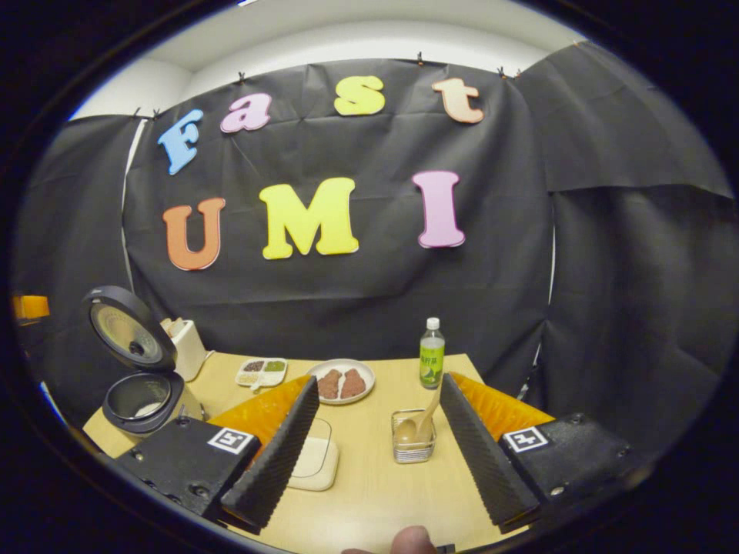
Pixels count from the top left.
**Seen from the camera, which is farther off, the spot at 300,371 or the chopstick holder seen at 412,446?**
Of the pair the spot at 300,371 and the chopstick holder seen at 412,446, the one farther out is the spot at 300,371.

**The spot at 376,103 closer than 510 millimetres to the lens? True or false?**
false

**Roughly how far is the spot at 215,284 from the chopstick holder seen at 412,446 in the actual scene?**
Going straight from the spot at 215,284 to the chopstick holder seen at 412,446 covers 885 millimetres.

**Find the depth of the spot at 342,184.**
The depth of the spot at 342,184 is 828 millimetres.

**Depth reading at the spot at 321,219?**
Looking through the camera, the spot at 321,219 is about 848 millimetres away.

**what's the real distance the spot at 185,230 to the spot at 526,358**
Measured in 3D, the distance from the spot at 185,230 to the spot at 526,358 is 1558 millimetres.

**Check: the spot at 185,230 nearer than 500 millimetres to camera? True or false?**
false

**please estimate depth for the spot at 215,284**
The photo places the spot at 215,284 at a depth of 822 millimetres.

